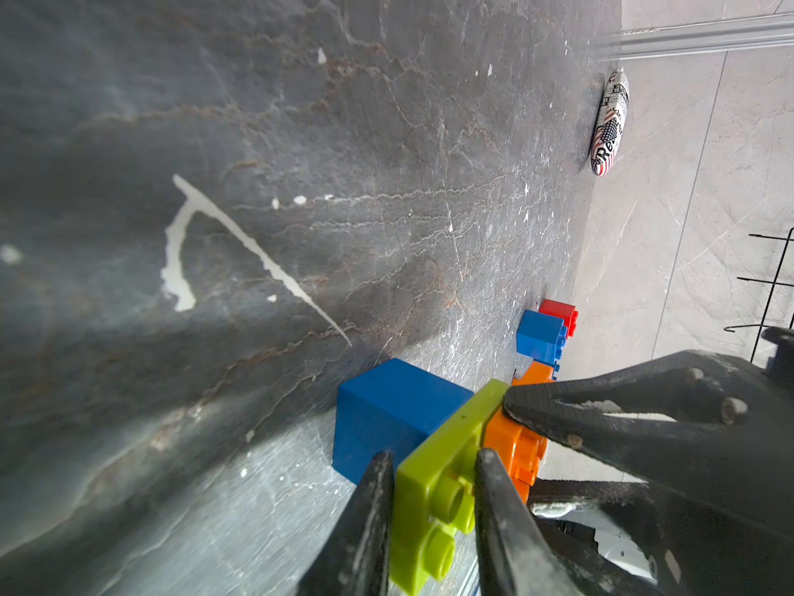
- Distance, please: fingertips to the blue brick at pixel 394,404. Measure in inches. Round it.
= 1
